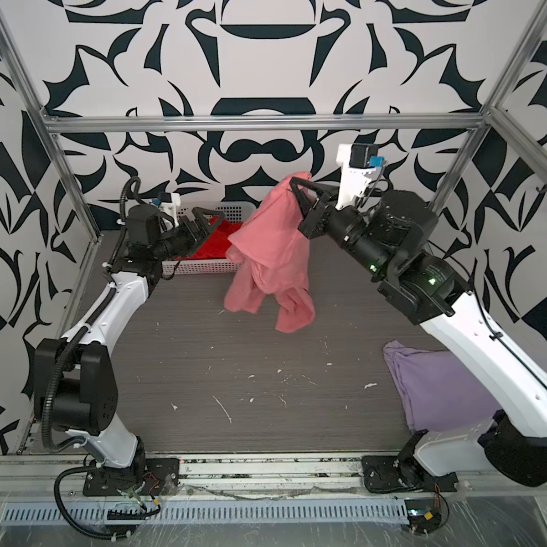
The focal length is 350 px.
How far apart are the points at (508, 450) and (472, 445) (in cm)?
8.1
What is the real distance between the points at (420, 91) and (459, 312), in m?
0.731
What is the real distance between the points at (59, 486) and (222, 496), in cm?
32.5
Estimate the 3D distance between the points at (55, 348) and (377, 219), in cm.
46.4
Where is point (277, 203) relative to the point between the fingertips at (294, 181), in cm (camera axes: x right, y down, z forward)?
-2.4, 3.0, 3.1
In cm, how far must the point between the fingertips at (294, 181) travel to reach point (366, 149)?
14.0
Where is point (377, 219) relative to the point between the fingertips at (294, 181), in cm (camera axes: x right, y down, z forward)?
8.5, 8.2, -13.8
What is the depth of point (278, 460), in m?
0.785
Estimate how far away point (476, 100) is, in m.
0.930
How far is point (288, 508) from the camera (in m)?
0.715
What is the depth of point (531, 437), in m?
0.416
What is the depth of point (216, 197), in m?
1.166
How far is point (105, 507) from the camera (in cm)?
72.0
